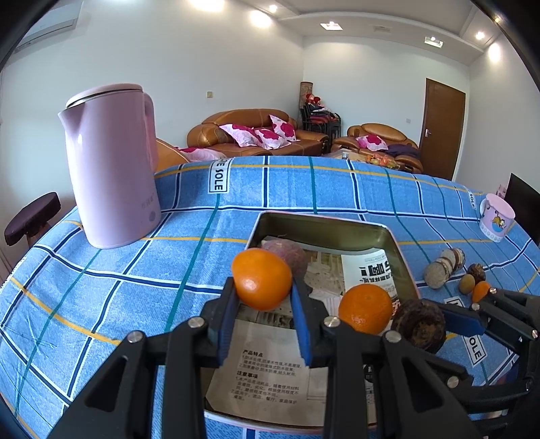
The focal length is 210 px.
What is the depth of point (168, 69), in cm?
155.5
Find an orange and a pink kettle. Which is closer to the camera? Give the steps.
Orange: pixel (263, 278), depth ≈ 10.5 cm
Pink kettle: pixel (109, 127), depth ≈ 17.0 cm
Depths: 10.5 < 17.0
Closer: orange
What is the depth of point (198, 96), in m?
2.039
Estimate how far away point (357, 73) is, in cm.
287.7
